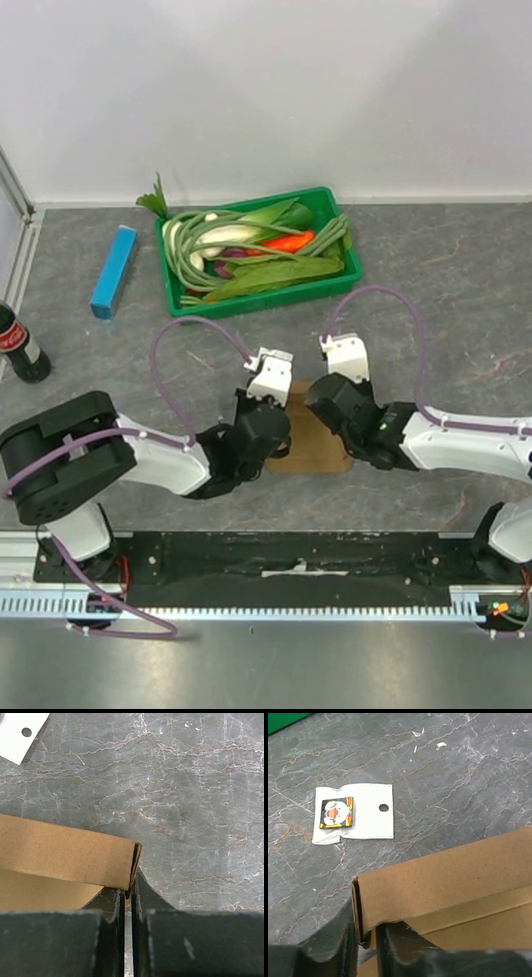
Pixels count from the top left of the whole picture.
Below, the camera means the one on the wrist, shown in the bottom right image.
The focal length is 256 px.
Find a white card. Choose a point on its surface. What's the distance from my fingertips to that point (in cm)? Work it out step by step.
Where the fingertips would meet: at (366, 903), depth: about 14.9 cm
White card: at (354, 814), depth: about 20.1 cm
Forward = object depth - fingertip depth = 20.1 - 14.9 = 5.2 cm
Right of the fingertips: about -1.1 cm
Down from the fingertips: about -6.3 cm
Total distance = sqrt(forward^2 + right^2 + down^2) = sqrt(5.2^2 + (-1.1)^2 + (-6.3)^2) = 8.2 cm
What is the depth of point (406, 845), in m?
0.20
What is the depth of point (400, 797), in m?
0.21
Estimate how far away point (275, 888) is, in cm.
19.4
